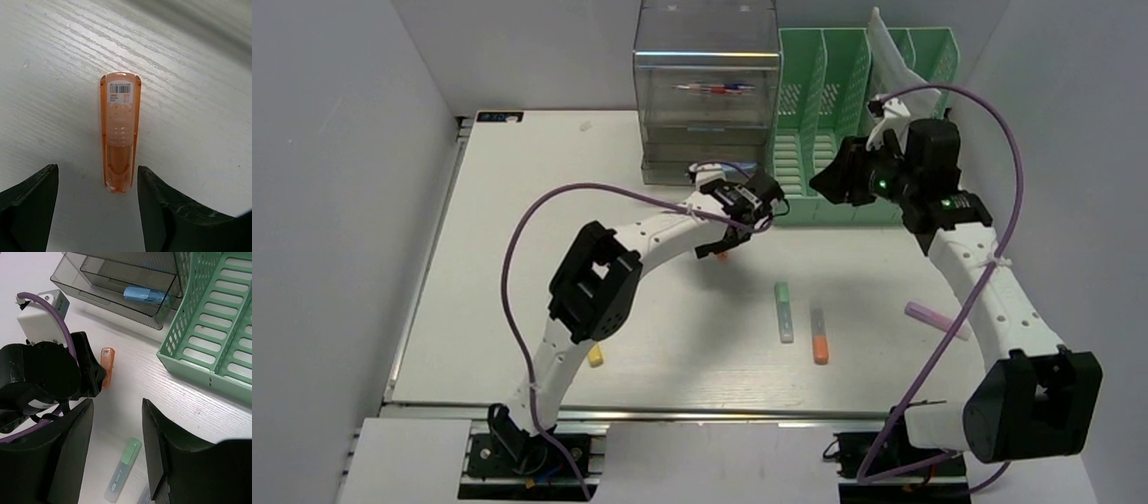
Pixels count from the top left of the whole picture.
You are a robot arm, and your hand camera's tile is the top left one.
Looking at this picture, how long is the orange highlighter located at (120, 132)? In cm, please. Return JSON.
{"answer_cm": 8.6}
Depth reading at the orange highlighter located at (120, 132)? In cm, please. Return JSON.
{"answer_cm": 16.4}
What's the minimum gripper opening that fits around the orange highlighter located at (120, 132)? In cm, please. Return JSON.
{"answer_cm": 2.5}
